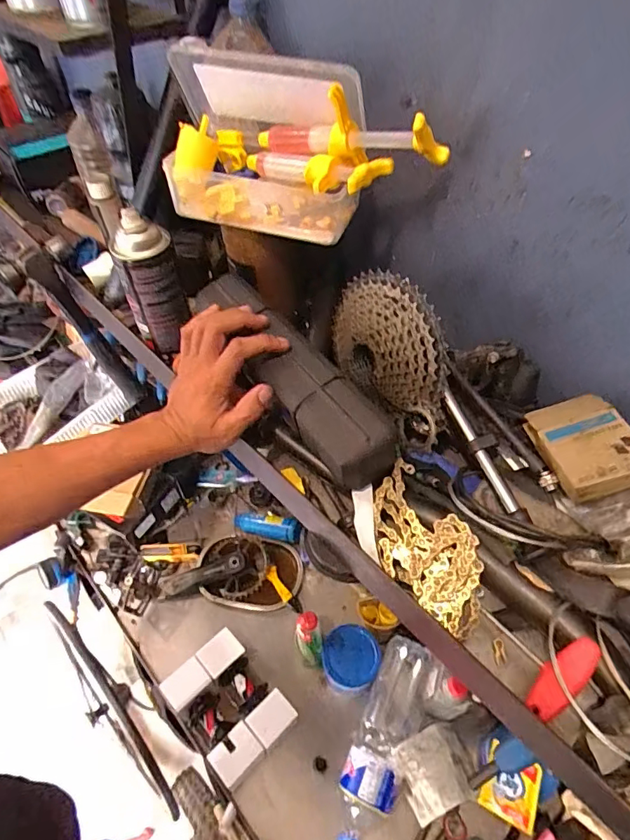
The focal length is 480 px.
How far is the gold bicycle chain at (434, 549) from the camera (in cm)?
41.9
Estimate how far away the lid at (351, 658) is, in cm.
85.5
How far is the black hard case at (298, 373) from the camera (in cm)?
47.8
